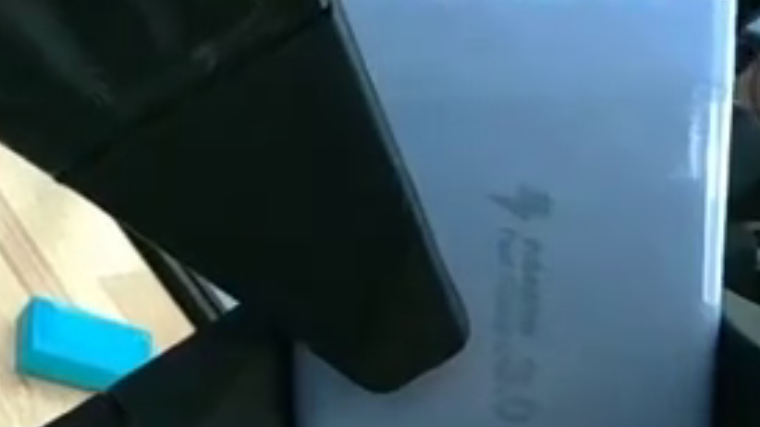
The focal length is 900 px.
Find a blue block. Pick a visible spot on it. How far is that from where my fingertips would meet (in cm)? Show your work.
Where the fingertips would meet: at (491, 324), depth ≈ 11.0 cm
Blue block: at (81, 350), depth ≈ 41.1 cm
Ahead = object depth - fingertip depth = 41.1 - 11.0 = 30.1 cm
Right of the fingertips ≈ -16.0 cm
Down from the fingertips ≈ 6.5 cm
Straight-line distance = √(ahead² + right² + down²) = √(30.1² + (-16.0)² + 6.5²) = 34.7 cm
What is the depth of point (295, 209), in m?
0.082
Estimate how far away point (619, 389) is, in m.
0.101
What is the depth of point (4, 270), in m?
0.438
